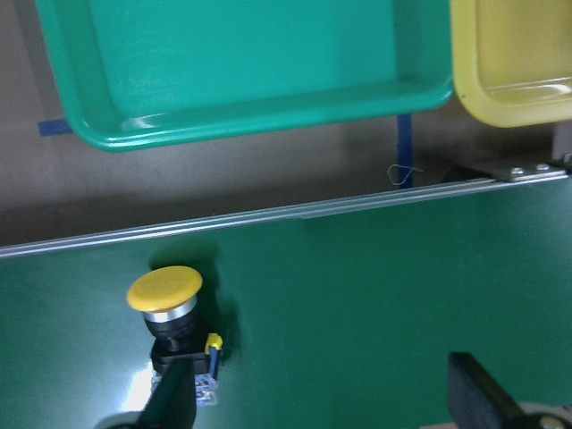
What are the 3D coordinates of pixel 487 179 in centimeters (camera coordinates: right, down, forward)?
(11.7, -2.1, 24.3)

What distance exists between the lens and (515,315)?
24.6cm

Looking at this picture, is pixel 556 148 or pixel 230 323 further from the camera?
pixel 556 148

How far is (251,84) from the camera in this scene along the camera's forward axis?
27.5 cm

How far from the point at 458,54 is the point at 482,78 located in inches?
1.60

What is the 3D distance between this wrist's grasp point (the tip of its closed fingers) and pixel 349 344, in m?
0.095

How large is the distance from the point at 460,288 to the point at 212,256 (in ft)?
0.474

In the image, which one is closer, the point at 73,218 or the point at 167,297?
the point at 167,297

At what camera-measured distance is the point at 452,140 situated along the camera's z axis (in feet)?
0.947

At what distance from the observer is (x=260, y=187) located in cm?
29.5

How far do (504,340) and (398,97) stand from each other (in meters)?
0.161

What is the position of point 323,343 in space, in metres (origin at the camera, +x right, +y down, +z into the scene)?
(0.022, 0.077, 0.249)

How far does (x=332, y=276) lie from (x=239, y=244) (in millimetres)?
57

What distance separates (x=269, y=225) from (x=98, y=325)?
118 millimetres

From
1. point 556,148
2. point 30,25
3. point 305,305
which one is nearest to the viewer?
point 305,305

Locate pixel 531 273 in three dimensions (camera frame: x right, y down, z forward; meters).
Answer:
(0.140, 0.034, 0.239)

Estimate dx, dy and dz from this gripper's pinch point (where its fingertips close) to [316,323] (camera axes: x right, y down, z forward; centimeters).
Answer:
(0.5, 0.7, 8.6)

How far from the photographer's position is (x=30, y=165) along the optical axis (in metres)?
0.289

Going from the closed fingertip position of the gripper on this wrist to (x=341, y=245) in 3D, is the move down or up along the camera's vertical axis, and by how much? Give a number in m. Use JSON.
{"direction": "up", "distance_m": 0.040}

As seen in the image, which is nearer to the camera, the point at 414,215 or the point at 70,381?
the point at 414,215

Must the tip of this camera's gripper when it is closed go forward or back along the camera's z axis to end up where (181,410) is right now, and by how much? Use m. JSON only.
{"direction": "back", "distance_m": 0.032}

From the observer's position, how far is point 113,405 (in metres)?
0.258

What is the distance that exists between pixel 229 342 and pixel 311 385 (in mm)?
58

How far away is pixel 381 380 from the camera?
0.837 feet

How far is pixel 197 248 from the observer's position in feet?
0.767

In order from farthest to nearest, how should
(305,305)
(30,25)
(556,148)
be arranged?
(556,148)
(30,25)
(305,305)

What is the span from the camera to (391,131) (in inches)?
11.28
